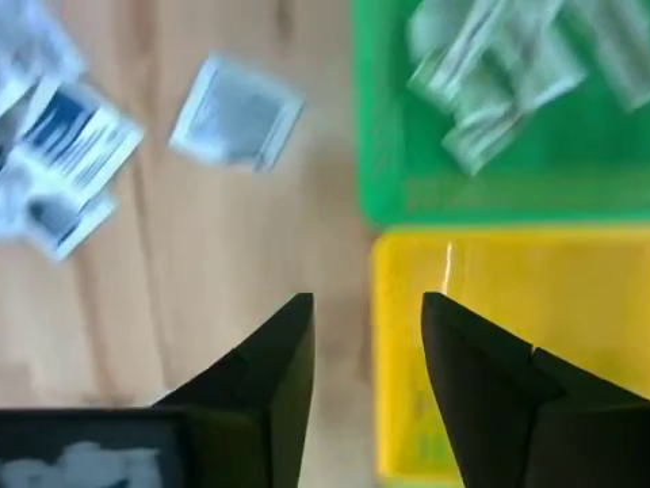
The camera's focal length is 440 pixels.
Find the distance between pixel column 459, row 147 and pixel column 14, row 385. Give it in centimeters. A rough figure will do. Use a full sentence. Measured in 3D, the distance from pixel column 459, row 147 to pixel column 14, row 385 is 30 cm.
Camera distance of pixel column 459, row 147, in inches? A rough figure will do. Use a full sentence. Pixel column 459, row 147 has a depth from the camera of 8 in.
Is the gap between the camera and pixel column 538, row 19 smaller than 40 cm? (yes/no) yes
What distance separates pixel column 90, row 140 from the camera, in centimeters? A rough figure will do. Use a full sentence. The camera is separated from pixel column 90, row 140 by 22 cm.
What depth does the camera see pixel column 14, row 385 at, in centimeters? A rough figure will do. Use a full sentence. The depth of pixel column 14, row 385 is 28 cm.
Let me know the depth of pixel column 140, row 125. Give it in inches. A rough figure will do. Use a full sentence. Pixel column 140, row 125 sits 9 in from the camera.
